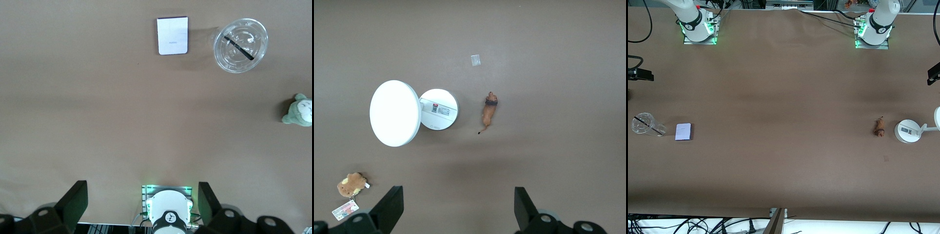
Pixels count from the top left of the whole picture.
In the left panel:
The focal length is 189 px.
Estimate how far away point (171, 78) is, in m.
0.536
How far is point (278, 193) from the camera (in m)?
0.733
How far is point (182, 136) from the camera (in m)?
0.627
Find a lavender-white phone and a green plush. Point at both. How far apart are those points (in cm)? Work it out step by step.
Lavender-white phone: at (172, 36), depth ≈ 47.0 cm
Green plush: at (299, 111), depth ≈ 50.6 cm
Difference in the image plane ≈ 39.3 cm
Depth difference = 50.6 - 47.0 = 3.6 cm
Total distance = √(difference in the image plane² + depth difference²) = √(39.3² + 3.6²) = 39.5 cm
